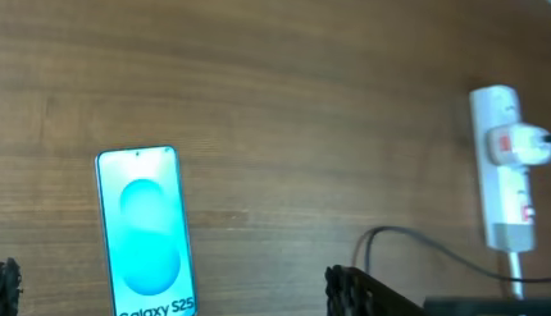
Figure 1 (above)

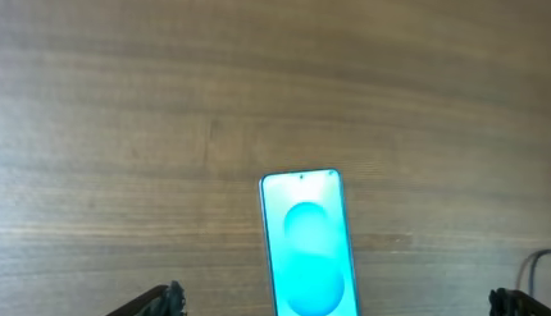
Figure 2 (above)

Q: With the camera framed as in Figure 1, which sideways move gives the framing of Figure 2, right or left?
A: left
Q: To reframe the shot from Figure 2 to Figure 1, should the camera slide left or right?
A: right
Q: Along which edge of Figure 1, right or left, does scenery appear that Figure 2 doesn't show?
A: right
